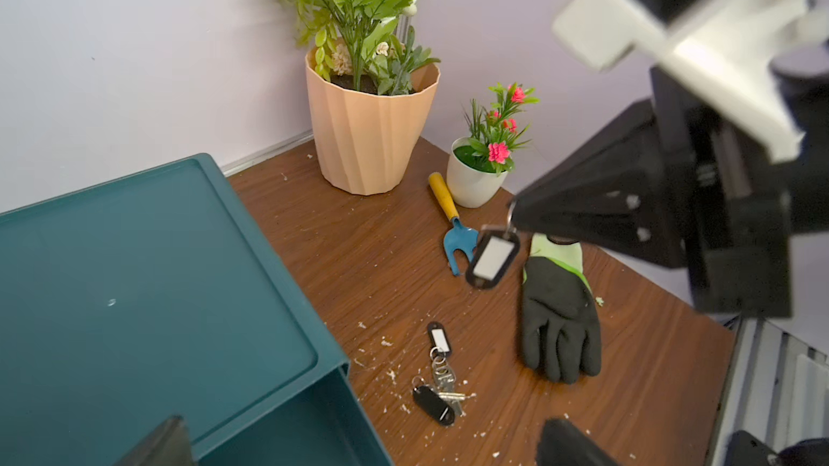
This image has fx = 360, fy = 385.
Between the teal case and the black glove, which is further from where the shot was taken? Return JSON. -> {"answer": "black glove"}
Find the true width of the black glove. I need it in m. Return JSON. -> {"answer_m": 0.104}
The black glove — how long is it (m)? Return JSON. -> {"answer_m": 0.158}
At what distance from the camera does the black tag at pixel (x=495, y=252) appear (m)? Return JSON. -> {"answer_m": 0.224}
